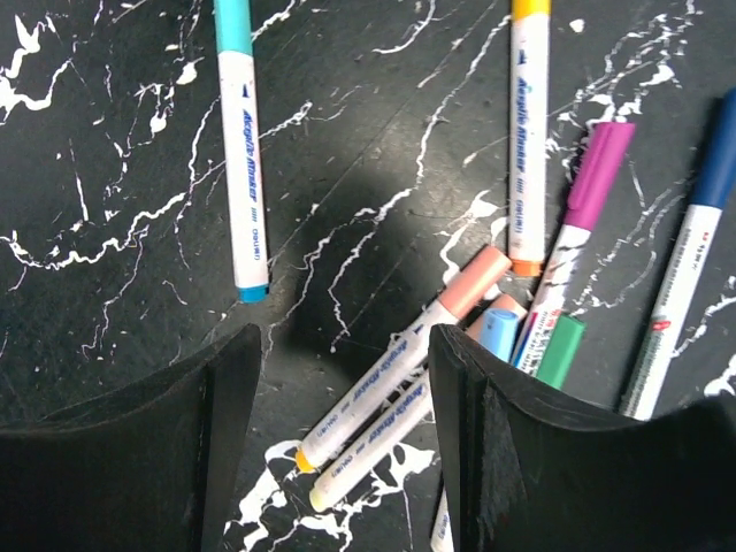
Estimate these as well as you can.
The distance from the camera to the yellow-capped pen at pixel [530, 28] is 15.6cm.
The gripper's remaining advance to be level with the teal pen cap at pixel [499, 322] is 0.9cm.
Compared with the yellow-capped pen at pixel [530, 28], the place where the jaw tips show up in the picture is lower.
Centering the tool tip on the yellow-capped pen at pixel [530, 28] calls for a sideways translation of 6.6cm right.
